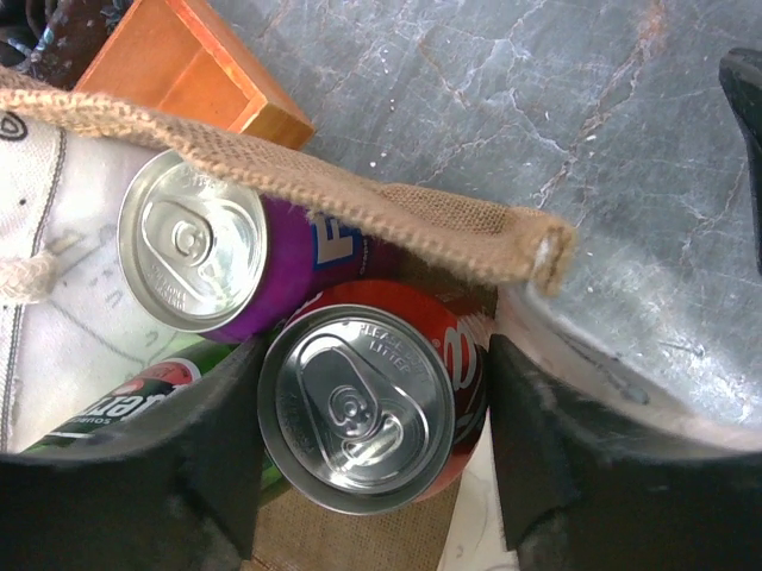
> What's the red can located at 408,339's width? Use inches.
Roughly 2.4in.
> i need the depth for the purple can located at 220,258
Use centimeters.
Maybe 13.0cm.
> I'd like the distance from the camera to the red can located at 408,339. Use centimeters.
It's roughly 11.1cm from the lens.
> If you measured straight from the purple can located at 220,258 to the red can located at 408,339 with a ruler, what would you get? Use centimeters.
It comes to 5.8cm.
